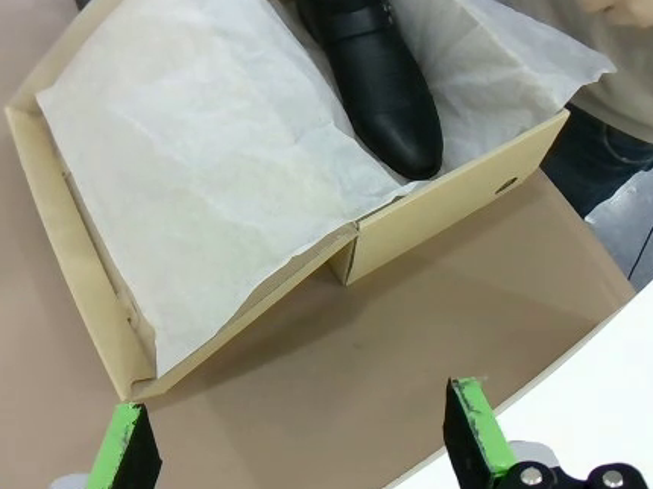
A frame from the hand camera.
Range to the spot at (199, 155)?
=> Estimated at 16.1 in.
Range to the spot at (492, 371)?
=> Estimated at 16.5 in.
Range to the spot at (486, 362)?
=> Estimated at 16.6 in.
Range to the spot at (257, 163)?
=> Estimated at 15.5 in.
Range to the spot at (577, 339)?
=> Estimated at 16.9 in.
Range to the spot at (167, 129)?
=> Estimated at 16.5 in.
